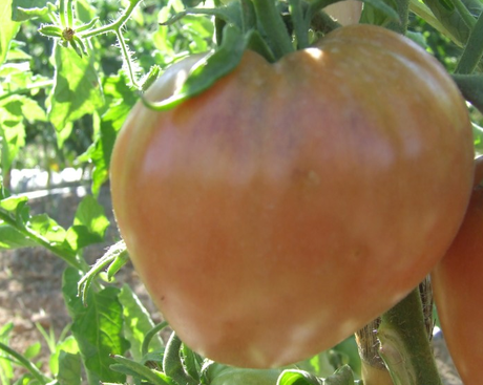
**Question:** will need to grip the ripe oxheart tomato at <294, 195>, how wide is it
In inches, please.
**Answer:** About 4.0 inches

**Question:** Find the distance between the green sepal at <207, 69> and the camera. In inches, please.
**Answer:** About 11.9 inches

